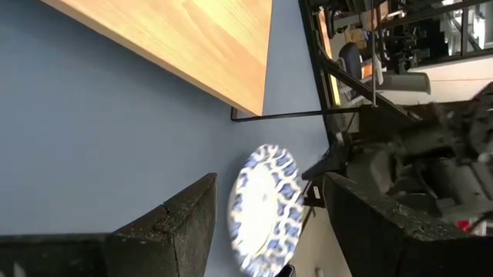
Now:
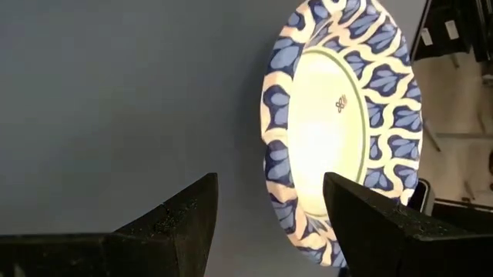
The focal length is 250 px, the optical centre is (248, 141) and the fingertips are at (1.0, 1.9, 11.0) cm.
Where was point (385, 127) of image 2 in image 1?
[284, 217]
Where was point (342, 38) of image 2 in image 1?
[272, 164]
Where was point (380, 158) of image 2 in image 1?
[279, 234]
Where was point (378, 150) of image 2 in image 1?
[278, 229]
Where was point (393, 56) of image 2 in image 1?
[293, 180]
